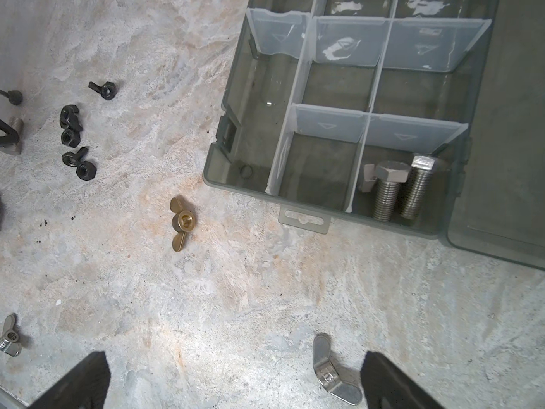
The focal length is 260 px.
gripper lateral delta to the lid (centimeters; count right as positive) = 24.8
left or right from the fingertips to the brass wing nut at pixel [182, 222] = left
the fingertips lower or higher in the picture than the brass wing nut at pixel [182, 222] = lower
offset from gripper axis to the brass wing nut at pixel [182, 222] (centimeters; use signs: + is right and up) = [-5.4, -4.9]
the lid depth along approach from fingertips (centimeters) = 12.9
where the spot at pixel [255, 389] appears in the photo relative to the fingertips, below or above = below
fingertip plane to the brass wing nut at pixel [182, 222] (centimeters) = 19.5
